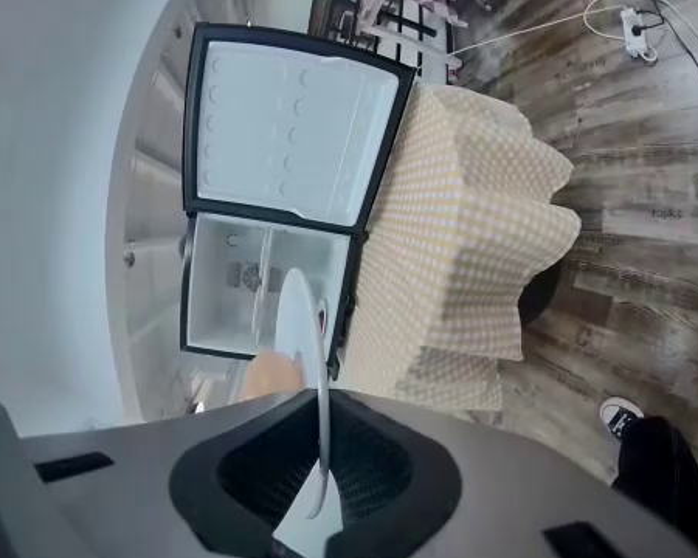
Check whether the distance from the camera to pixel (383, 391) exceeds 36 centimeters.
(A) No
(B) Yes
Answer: (B) Yes
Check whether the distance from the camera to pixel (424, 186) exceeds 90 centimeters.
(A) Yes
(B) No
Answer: (B) No
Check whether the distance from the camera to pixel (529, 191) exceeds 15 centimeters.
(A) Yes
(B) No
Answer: (A) Yes
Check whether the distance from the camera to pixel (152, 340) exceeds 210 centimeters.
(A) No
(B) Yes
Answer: (B) Yes
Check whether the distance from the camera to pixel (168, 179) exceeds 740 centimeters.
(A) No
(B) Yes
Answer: (A) No
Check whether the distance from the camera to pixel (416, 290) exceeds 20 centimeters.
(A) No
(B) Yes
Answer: (B) Yes
